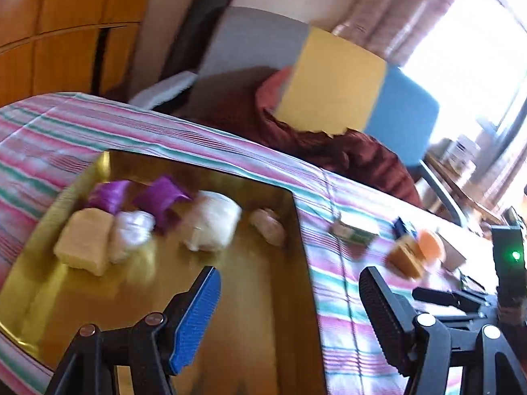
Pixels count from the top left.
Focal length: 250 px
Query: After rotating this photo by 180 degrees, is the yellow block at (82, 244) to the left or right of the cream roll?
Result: right
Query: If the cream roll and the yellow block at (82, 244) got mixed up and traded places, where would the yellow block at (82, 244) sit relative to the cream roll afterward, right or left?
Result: right
